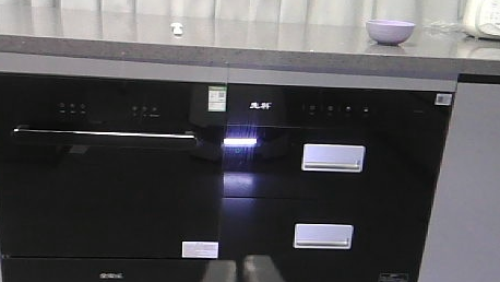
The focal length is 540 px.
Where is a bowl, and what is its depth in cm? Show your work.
Pixel: (384, 31)
Opposite edges: (368, 32), (412, 32)
Size in pixels = 412 - 368 = 44 px
True size: about 11.3 cm
Depth = focal length * true size / size in pixels = 540 * 11.3 / 44 = 138.7 cm
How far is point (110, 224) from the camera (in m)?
1.46
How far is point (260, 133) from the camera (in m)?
1.40
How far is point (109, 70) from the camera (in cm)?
131.5
